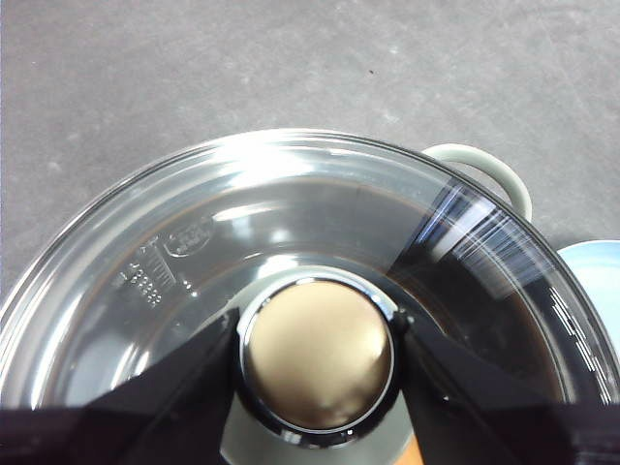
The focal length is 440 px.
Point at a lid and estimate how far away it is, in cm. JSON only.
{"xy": [237, 210], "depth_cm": 20.4}
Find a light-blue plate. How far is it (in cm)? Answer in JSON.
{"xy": [593, 261], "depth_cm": 34.3}
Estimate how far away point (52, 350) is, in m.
0.176
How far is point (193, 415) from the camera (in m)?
0.095
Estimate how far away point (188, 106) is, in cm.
40.6
